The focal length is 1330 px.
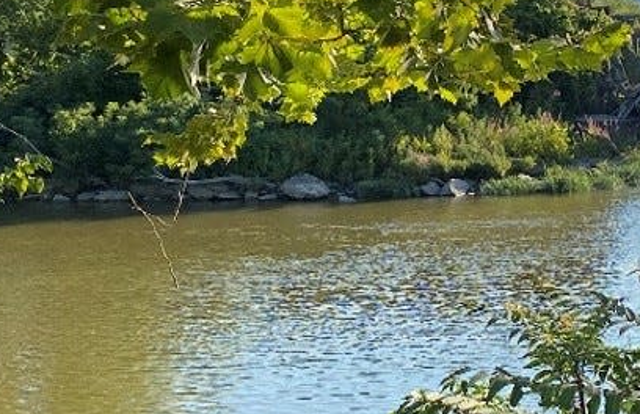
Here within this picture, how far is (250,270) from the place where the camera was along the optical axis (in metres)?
20.8

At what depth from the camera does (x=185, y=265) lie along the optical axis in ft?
70.6

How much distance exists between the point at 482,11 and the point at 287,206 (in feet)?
87.4

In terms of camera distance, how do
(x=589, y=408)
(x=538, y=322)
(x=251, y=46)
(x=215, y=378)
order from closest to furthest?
(x=251, y=46)
(x=589, y=408)
(x=538, y=322)
(x=215, y=378)

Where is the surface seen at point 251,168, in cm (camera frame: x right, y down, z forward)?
(-162, -91, 3156)

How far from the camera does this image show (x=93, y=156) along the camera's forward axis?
31593 millimetres

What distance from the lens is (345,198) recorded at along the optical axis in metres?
29.8

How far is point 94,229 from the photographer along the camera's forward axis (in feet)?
87.7

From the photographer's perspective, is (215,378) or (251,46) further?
(215,378)

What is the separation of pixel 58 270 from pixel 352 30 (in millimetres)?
19551

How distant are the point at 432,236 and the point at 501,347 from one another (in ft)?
31.1

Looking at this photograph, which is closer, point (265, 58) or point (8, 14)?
point (265, 58)

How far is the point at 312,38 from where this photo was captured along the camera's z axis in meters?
2.36

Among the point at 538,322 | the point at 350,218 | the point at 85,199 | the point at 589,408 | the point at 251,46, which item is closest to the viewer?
the point at 251,46

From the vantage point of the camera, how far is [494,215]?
2613cm

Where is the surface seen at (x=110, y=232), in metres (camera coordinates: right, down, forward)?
(-4.10, 0.51, 26.19)

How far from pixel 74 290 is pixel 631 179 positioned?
15.4 metres

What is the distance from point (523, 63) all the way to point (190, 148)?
4.80 ft

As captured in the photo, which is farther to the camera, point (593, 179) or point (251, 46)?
point (593, 179)

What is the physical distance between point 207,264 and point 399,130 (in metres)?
11.0

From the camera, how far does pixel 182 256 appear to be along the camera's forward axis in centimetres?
2264

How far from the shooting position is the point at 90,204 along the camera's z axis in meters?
30.8

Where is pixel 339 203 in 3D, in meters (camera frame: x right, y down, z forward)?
(0.43, -0.09, 29.31)
